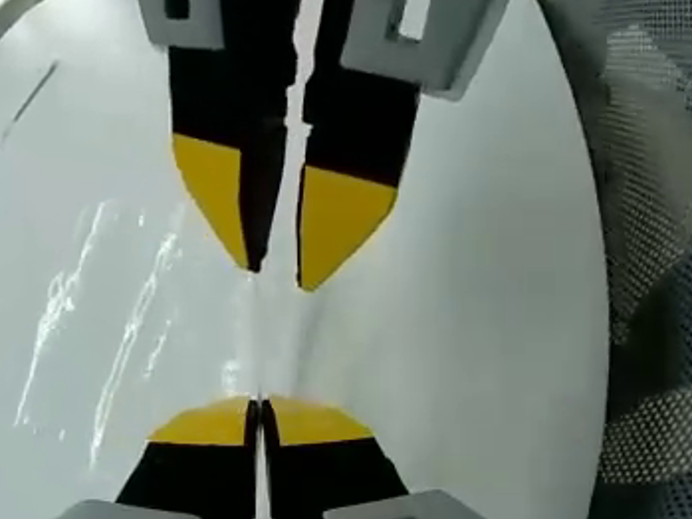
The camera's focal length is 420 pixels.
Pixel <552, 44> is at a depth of 8.9 inches.
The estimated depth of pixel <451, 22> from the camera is 2.6 inches.
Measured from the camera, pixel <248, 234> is 4.7 inches away.
